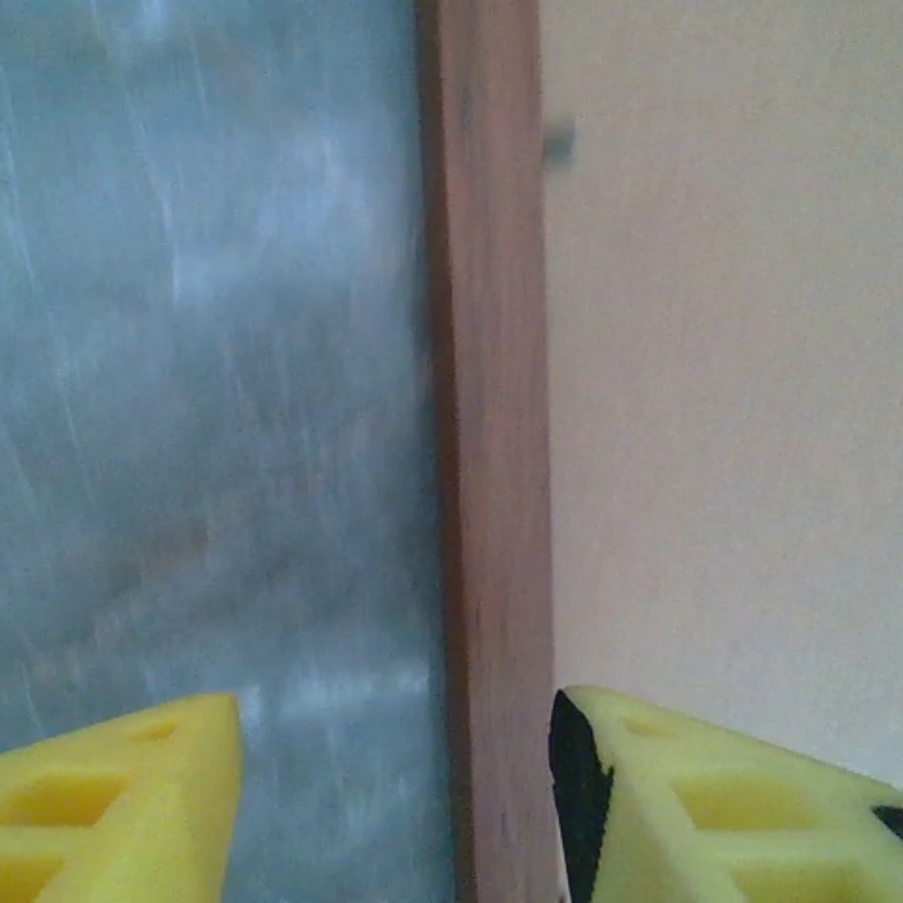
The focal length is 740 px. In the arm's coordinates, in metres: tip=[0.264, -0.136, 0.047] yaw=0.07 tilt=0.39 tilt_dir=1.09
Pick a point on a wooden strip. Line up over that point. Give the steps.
Wooden strip: pixel (480, 85)
Where the gripper would land: (353, 625)
Offset right in the image ≈ 0.021 m
Offset up in the image ≈ 0.089 m
Image right, in the arm's axes = (cos(yaw), sin(yaw)) = (cos(0.07), sin(0.07)) = (0.998, 0.070)
Image up, in the arm's axes = (-sin(yaw), cos(yaw)) = (-0.070, 0.998)
Move = offset right × image right + offset up × image up = 0.021 × (0.998, 0.070) + 0.089 × (-0.070, 0.998) = (0.015, 0.090) m
Target = tip + move = (0.264, -0.136) + (0.015, 0.090) = (0.279, -0.046) m
Length of the move = √(0.015² + 0.090²) = 0.091 m
Lined up before moving (within 0.02 m)? 0.091 ≥ 0.02, so no
